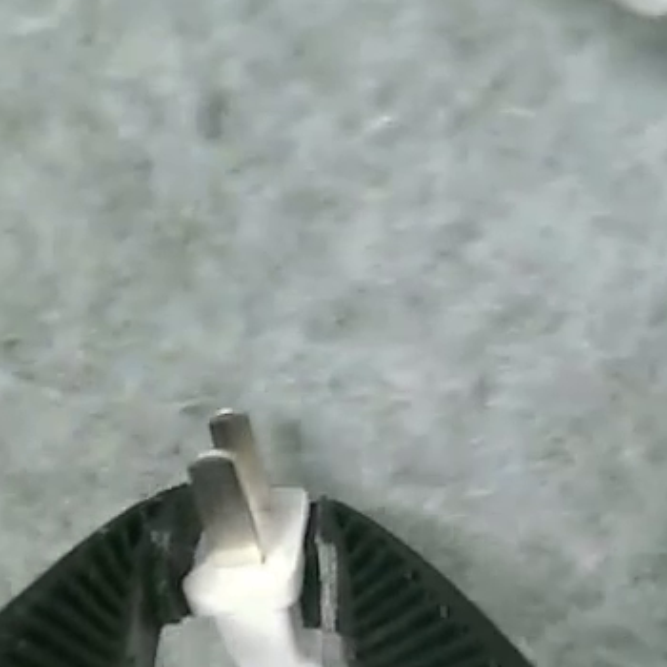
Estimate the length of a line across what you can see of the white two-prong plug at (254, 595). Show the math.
Real size ≈ 1.5 cm
Endpoints: (189, 604), (302, 589)
Size in pixels = √((302 - 189)² + (604 - 589)²) = 114 px
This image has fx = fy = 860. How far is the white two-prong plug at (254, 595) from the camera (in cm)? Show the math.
Distance from the camera = focal length × real size / size in pixels = 860 × 1.5 / 114 = 11.3 cm
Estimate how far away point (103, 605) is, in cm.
10.3
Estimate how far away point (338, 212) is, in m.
0.119
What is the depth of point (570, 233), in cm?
11.3
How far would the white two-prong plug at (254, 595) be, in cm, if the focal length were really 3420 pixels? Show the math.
Distance from the camera = focal length × real size / size in pixels = 3420 × 1.5 / 114 = 45.0 cm
